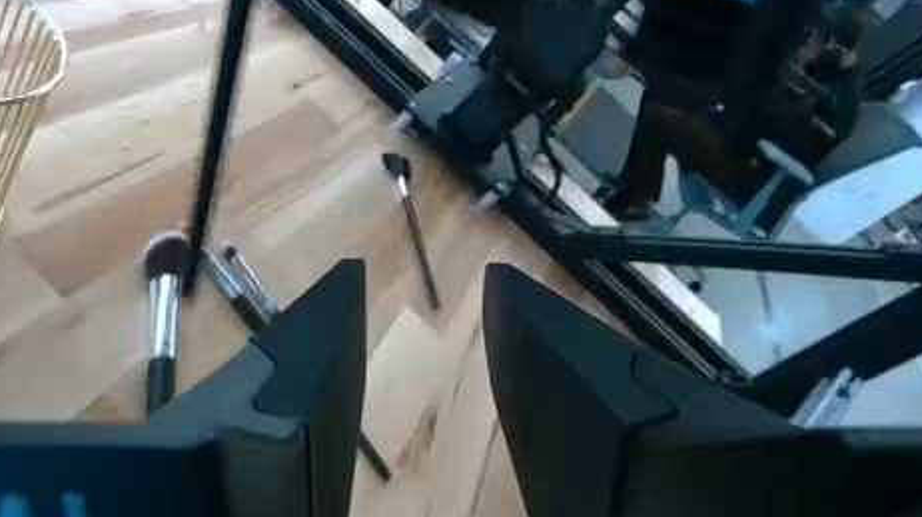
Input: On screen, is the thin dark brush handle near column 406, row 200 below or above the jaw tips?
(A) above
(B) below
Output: A
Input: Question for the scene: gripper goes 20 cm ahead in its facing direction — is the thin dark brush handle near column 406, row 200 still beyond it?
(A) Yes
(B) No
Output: A
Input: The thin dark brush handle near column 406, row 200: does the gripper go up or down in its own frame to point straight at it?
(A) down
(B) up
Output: A
